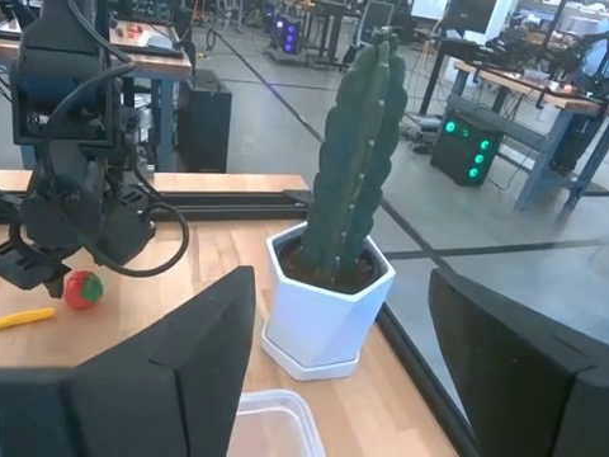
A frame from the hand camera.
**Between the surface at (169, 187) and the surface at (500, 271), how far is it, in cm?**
Just about 215.8 cm.

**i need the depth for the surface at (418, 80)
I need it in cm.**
479.5 cm or so.

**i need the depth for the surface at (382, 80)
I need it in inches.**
That's 13.5 in.

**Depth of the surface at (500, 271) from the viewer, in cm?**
239.9 cm, roughly.

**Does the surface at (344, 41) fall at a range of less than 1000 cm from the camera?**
yep

